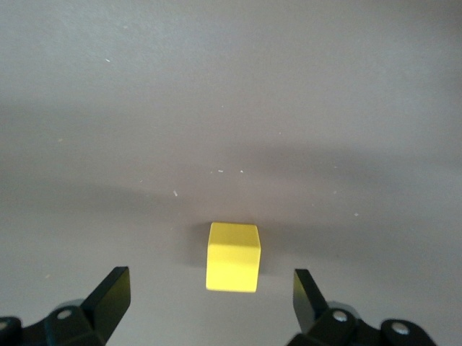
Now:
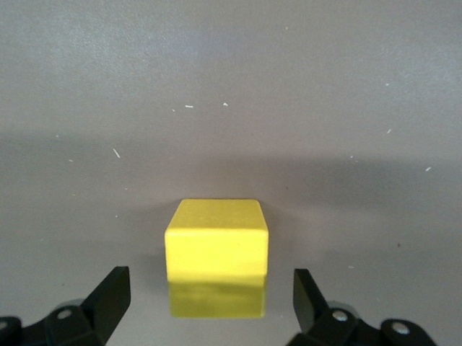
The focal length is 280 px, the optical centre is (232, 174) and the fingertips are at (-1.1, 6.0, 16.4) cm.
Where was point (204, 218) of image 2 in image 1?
[225, 237]
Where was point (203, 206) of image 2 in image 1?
[224, 228]
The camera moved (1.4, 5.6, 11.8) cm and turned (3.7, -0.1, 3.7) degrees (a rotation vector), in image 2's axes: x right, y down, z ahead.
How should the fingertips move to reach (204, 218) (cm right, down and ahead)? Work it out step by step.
Match in image 1: (225, 237)
Lens distortion: small
With the camera's turn undone = (225, 237) rotated by (-3.7, 0.1, -3.7) degrees = (230, 257)
Disparity in y = 257 − 218 = 39 px
Pixels from centre = 257 − 174 = 83 px
Depth = (focal length × move down − pixels from centre × move ahead) / disparity = (280 × 5.6 − 83 × 11.8) / 39 = (1568 − 979.4) / 39 = 588.6 / 39 = 15.1 cm
Right of the camera = (x − centre x) × depth / focal length = (204 − 232) × 15.1 / 280 = -1.5 cm
Down from the camera = (y − centre y) × depth / focal length = (218 − 174) × 15.1 / 280 = 2.4 cm
From the fingertips = (right, down, depth) − fingertips = (-1.5, 2.4, 15.1) − (-1.1, 6.0, 16.4) = (-0.4, -3.6, -1.3) cm
Between the fingers? no
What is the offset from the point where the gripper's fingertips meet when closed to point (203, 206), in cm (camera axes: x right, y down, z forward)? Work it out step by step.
Match in image 1: (224, 228)
Lens distortion: small
With the camera's turn undone = (224, 228) rotated by (-3.7, 0.1, -3.7) degrees = (229, 247)
Disparity in y = 247 − 206 = 41 px
Pixels from centre = 247 − 174 = 73 px
Depth = (focal length × move down − pixels from centre × move ahead) / disparity = (280 × 5.6 − 73 × 11.8) / 41 = (1568 − 861.4) / 41 = 706.6 / 41 = 17.2 cm
Right of the camera = (x − centre x) × depth / focal length = (203 − 232) × 17.2 / 280 = -1.8 cm
Down from the camera = (y − centre y) × depth / focal length = (206 − 174) × 17.2 / 280 = 2.0 cm
From the fingertips = (right, down, depth) − fingertips = (-1.8, 2.0, 17.2) − (-1.1, 6.0, 16.4) = (-0.7, -4.0, 0.8) cm
Between the fingers? no
